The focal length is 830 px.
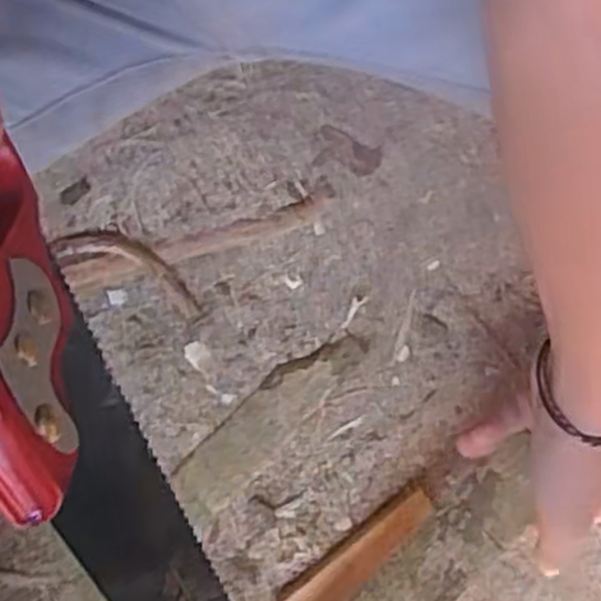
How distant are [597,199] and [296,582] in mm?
369

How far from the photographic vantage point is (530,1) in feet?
0.746

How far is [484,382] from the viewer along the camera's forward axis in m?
0.552

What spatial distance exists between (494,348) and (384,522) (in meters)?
0.131

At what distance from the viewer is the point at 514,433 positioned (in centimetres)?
47.2

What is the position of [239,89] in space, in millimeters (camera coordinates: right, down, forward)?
(-44, -151, 587)

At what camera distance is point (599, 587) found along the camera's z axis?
1.797 ft

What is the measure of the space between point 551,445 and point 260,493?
0.218 metres

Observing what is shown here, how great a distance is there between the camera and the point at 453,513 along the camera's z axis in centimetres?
48.5

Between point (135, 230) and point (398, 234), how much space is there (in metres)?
0.180

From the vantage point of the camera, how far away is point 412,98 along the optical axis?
0.568m

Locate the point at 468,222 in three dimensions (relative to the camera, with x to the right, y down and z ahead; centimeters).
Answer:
(11.6, -5.3, 56.0)

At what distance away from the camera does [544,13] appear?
224 mm

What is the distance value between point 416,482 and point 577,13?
15.27 inches

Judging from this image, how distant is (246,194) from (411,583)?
0.871 feet

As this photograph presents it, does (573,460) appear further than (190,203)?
No

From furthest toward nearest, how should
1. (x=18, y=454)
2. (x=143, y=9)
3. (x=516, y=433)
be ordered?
(x=516, y=433) → (x=143, y=9) → (x=18, y=454)

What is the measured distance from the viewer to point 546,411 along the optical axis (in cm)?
41.1

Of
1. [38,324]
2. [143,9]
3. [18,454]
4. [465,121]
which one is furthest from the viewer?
[465,121]

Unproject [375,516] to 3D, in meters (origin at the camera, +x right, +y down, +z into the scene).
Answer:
(0.050, 0.137, 0.552)

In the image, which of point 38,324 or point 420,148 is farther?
point 420,148

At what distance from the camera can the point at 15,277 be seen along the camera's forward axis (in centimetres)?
26.8
